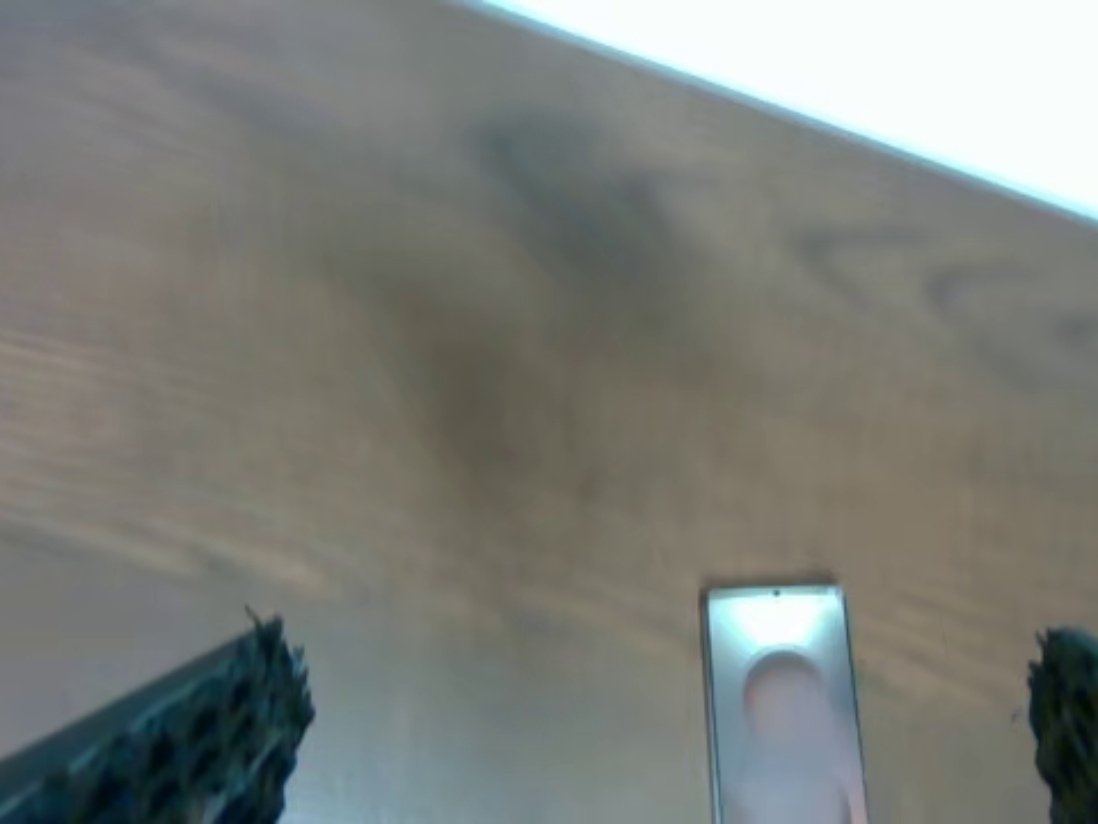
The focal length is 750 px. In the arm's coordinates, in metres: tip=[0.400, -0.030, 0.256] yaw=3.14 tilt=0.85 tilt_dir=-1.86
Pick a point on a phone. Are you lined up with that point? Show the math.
Phone: pixel (781, 701)
Spot straight below the gripper: (469, 678)
Gap right in the picture: about 0.147 m
Gap up in the picture: about -0.009 m
Picture right, in the arm's axes = (cos(yaw), sin(yaw)) = (cos(3.14), sin(3.14)) = (-1.000, 0.002)
Picture up, in the arm's axes = (-sin(yaw), cos(yaw)) = (-0.002, -1.000)
Move = gap right * picture right + gap up * picture up = 0.147 * (-1.000, 0.002) + (-0.009) * (-0.002, -1.000) = (-0.147, 0.009) m
New position = tip + move = (0.400, -0.030) + (-0.147, 0.009) = (0.253, -0.021) m
Length of the move = sqrt((-0.147)^2 + 0.009^2) = 0.147 m
Lined up (within 0.02 m)? 0.147 >= 0.02, so no
